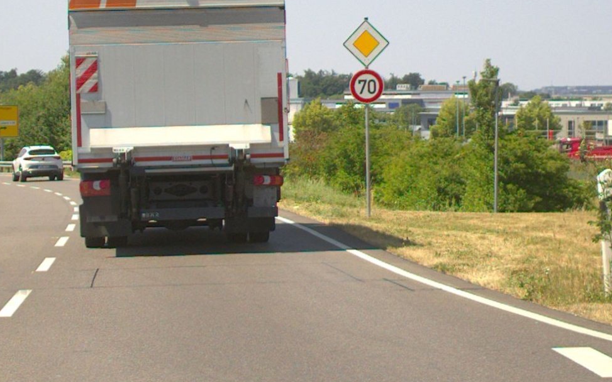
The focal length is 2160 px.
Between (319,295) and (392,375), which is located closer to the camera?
(392,375)

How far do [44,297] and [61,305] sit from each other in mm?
685

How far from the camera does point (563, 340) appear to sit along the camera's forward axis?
14035 mm

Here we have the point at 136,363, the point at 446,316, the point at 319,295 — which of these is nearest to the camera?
the point at 136,363

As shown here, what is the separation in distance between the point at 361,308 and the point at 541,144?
2104 inches

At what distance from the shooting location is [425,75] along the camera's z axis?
36745 mm

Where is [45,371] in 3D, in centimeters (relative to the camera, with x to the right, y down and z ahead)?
(-152, 105, 1264)

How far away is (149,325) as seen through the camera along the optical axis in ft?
50.8

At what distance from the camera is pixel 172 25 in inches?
965

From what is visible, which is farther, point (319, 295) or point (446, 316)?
point (319, 295)

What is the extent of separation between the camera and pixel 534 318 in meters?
15.7

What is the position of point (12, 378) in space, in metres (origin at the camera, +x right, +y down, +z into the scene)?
(-1.65, 1.05, 12.18)

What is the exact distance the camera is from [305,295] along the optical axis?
1787cm

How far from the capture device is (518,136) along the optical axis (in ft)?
230

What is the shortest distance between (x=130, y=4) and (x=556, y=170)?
48515 millimetres

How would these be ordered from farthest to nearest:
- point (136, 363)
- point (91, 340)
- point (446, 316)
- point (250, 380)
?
point (446, 316)
point (91, 340)
point (136, 363)
point (250, 380)

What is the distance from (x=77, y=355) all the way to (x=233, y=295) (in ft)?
15.2

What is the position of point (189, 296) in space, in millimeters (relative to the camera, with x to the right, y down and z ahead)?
(-973, 876, 18095)

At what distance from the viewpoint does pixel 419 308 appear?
16.6 m

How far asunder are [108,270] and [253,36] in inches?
139

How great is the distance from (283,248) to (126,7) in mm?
3457

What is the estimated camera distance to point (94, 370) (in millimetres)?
12500

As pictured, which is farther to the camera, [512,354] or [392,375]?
[512,354]
